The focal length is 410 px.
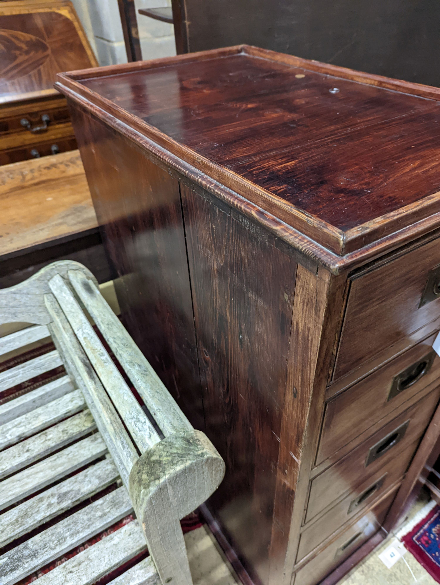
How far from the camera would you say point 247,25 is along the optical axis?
1.18 m

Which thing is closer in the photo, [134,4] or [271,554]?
[271,554]

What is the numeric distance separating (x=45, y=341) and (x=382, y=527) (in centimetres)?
132

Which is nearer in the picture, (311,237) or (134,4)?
(311,237)

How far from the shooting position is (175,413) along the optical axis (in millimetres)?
712

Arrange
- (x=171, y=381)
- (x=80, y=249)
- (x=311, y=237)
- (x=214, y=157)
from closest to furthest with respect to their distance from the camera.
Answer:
(x=311, y=237), (x=214, y=157), (x=171, y=381), (x=80, y=249)

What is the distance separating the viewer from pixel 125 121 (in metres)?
0.71

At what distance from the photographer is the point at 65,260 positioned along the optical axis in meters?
1.10

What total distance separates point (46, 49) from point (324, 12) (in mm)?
1021

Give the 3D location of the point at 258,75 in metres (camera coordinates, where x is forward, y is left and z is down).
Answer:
(0.92, -0.09, -0.49)

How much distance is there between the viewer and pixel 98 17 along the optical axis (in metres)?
1.58

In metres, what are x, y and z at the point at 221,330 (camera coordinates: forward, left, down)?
(0.70, 0.00, 0.06)

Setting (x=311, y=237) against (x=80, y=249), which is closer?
(x=311, y=237)

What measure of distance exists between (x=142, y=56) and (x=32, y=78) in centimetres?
44

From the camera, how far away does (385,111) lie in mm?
699

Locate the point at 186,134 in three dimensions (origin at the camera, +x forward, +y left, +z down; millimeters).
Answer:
(647, 53, -249)

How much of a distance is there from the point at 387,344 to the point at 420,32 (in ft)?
2.89

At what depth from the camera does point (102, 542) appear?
0.84 meters

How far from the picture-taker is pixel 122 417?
707 mm

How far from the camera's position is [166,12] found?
124 centimetres

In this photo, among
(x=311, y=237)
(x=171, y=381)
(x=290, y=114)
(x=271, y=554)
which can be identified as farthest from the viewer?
(x=171, y=381)

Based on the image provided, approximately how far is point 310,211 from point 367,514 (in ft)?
2.93

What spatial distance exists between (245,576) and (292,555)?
36cm
